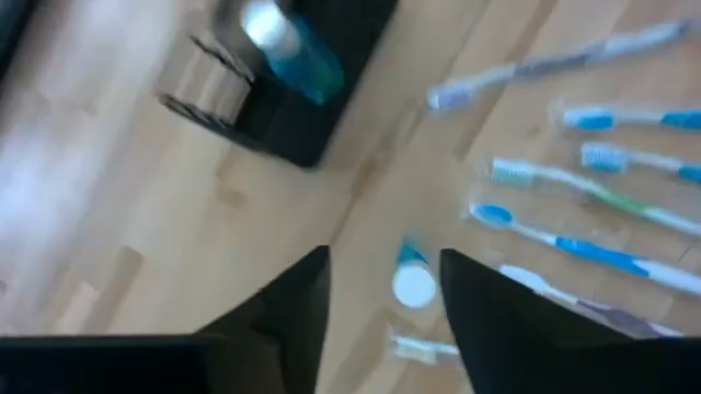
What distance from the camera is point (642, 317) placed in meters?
0.23

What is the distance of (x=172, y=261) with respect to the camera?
0.859 ft

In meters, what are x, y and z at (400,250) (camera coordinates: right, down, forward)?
(0.032, 0.034, 0.243)

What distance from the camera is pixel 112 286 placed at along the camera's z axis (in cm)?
26.7

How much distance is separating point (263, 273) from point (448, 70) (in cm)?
19.2

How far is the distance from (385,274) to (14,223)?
290mm

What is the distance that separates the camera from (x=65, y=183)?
272mm

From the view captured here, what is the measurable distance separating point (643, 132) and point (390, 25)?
18.1 centimetres

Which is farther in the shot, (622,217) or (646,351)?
(622,217)

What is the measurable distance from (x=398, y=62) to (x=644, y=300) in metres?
0.22

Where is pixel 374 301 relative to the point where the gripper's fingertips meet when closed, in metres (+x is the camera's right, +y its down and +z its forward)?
(0.004, 0.051, 0.136)

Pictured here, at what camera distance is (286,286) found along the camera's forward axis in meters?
0.08

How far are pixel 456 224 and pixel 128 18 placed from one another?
0.29m

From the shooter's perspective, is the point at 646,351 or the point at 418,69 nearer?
the point at 646,351

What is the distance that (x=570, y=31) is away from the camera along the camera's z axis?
0.761 ft

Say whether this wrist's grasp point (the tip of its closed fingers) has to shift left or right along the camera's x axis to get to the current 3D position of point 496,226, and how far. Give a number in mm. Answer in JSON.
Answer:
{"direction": "right", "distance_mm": 86}

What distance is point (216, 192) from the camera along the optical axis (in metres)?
0.26

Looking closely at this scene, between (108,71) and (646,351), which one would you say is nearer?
(646,351)

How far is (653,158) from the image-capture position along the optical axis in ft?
0.74

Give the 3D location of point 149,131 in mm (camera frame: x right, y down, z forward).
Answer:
(-153, -51, 265)

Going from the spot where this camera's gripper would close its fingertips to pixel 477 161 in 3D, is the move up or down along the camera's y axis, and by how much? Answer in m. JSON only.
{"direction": "up", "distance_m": 0.045}

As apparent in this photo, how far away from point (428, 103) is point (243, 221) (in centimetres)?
15.5

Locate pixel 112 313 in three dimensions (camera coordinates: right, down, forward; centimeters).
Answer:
(-18.3, 8.6, 26.6)

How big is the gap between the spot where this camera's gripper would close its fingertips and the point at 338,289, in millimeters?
147

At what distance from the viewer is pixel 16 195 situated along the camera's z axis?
0.28m
